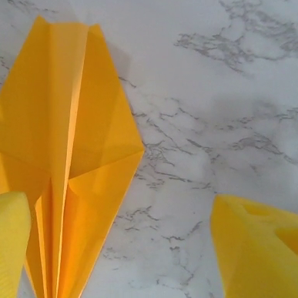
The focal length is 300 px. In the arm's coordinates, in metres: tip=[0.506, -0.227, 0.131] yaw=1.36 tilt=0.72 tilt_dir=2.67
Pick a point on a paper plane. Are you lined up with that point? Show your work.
Paper plane: pixel (61, 164)
Going straight down, the gripper lands at: (85, 188)
Gap right in the picture ≈ -0.016 m
Gap up in the picture ≈ 0.015 m
Picture right, in the arm's axes = (cos(yaw), sin(yaw)) = (cos(1.36), sin(1.36)) = (0.209, 0.978)
Picture up, in the arm's axes = (-sin(yaw), cos(yaw)) = (-0.978, 0.209)
Move = gap right * picture right + gap up * picture up = -0.016 * (0.209, 0.978) + 0.015 * (-0.978, 0.209) = (-0.018, -0.013) m
Goal = tip + move = (0.506, -0.227) + (-0.018, -0.013) = (0.488, -0.240) m
Length of the move = sqrt((-0.018)^2 + (-0.013)^2) = 0.022 m
Lined up (within 0.02 m)? 0.022 >= 0.02, so no
